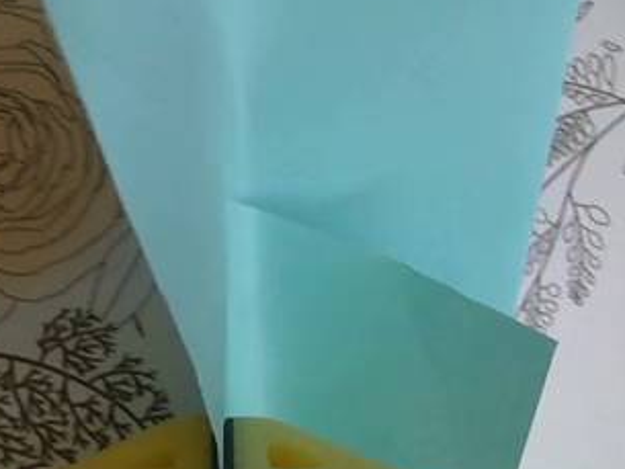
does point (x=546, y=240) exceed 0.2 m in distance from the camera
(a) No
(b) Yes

(a)

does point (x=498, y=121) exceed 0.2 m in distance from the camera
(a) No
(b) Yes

(a)

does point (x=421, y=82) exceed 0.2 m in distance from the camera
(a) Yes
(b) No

(b)

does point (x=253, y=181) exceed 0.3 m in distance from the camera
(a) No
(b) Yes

(a)

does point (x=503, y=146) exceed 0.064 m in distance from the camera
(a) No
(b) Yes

(b)

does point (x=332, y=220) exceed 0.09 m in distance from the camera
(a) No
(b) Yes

(b)

